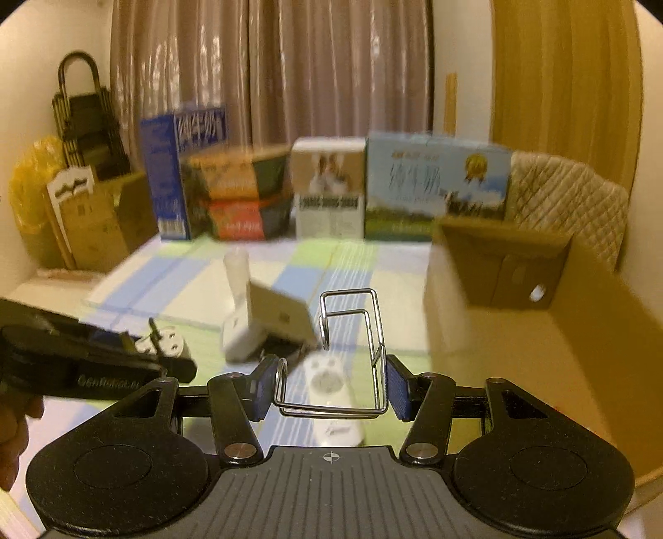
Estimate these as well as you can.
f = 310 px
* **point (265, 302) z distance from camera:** 14.3 in
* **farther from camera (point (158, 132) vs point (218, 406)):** Point (158, 132)
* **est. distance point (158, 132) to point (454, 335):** 24.1 in
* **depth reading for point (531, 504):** 1.4 in
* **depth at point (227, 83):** 50.8 in
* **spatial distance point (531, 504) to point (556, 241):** 16.1 in
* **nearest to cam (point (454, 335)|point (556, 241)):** Point (454, 335)
